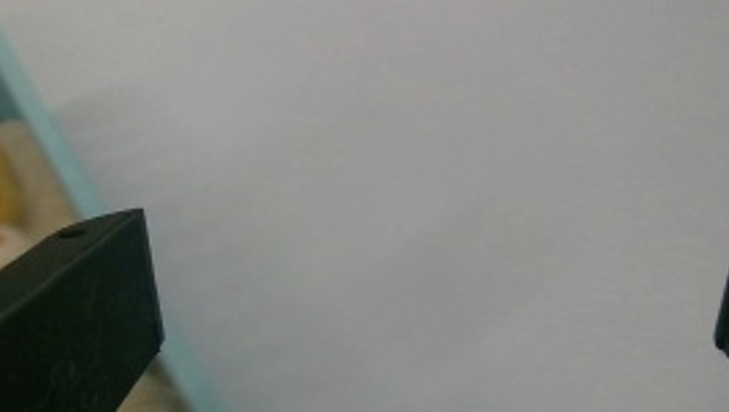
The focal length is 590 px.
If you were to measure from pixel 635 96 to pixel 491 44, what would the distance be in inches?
2.90

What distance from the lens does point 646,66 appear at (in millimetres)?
287

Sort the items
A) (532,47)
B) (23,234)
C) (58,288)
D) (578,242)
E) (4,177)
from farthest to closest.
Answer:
(532,47)
(578,242)
(4,177)
(23,234)
(58,288)

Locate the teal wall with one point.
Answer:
[63,163]

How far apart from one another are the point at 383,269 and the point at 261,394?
6.5 centimetres

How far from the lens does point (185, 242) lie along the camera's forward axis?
236 mm

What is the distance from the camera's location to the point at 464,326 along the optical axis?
0.706 feet

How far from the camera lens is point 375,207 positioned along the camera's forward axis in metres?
0.244

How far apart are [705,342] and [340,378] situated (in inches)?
5.42

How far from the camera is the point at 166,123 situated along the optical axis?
269 millimetres

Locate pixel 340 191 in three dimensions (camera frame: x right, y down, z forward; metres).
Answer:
(-0.010, -0.006, 0.249)

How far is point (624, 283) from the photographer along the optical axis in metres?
0.224

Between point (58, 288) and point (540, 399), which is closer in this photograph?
point (58, 288)

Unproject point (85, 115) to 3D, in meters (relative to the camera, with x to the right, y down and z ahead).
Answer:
(-0.123, -0.040, 0.272)

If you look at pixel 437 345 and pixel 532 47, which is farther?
pixel 532 47

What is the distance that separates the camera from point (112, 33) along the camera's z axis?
0.302m

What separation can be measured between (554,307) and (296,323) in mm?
98

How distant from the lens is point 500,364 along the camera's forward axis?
207mm
